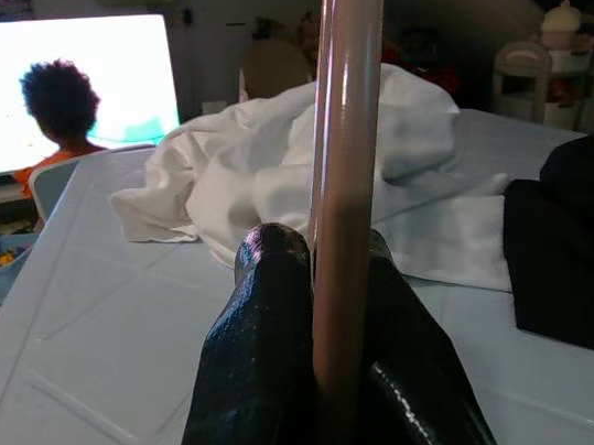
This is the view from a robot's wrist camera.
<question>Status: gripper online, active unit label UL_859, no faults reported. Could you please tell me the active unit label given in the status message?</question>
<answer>UL_859</answer>
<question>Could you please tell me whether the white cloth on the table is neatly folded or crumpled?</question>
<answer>The white cloth is lying crumpled in a loose heap.</answer>
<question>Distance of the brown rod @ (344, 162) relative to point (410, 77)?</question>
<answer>400 millimeters.</answer>
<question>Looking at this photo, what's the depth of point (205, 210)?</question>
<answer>379 millimeters.</answer>
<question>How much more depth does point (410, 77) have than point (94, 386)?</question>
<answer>184 millimeters.</answer>
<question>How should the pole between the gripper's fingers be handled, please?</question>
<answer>Grip it firmly and keep it steady.</answer>
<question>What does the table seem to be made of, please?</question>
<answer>Light-coloured molded plastic.</answer>
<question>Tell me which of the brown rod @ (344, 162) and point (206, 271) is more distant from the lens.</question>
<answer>Point (206, 271).</answer>
